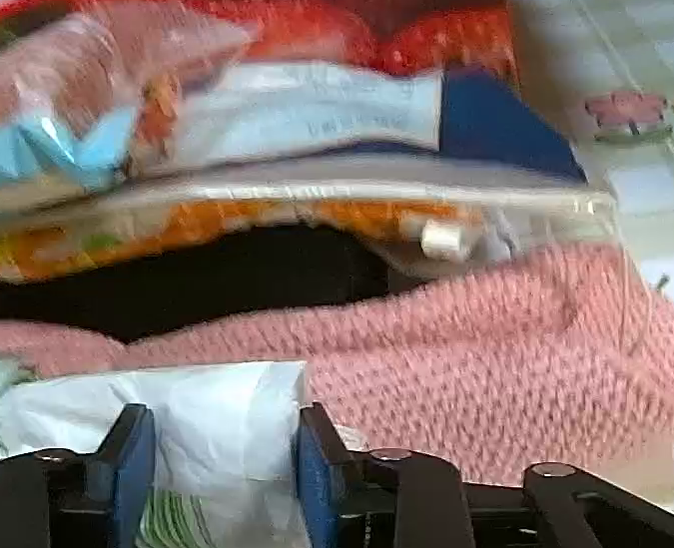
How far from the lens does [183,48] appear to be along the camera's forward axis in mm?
224

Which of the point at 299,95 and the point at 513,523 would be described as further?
the point at 299,95

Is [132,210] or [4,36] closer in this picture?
[132,210]

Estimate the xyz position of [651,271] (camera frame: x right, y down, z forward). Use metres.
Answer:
(0.116, 0.000, 0.257)

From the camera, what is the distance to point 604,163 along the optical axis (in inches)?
12.45

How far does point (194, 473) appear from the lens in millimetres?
130

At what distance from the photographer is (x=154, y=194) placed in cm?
19.1

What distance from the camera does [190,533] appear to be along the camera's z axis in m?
0.134

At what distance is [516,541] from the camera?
0.088 meters

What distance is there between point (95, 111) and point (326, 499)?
4.44 inches

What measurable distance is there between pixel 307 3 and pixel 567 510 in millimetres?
264

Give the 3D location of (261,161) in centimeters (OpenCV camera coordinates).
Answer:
(-2.0, -3.0, 19.4)

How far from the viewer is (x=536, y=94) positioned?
381 millimetres

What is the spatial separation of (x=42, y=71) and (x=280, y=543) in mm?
120

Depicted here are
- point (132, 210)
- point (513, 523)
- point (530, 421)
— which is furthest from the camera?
point (132, 210)

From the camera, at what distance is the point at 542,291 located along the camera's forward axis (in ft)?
0.597

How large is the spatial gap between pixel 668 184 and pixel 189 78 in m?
0.199

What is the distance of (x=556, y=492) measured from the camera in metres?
0.088

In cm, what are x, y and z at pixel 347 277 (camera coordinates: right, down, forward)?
(0.3, 0.1, 20.8)

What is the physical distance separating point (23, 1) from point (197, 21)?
0.135 m

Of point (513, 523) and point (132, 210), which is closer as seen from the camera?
point (513, 523)

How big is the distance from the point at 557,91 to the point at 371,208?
0.769 feet

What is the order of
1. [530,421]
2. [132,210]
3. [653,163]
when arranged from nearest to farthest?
[530,421] < [132,210] < [653,163]
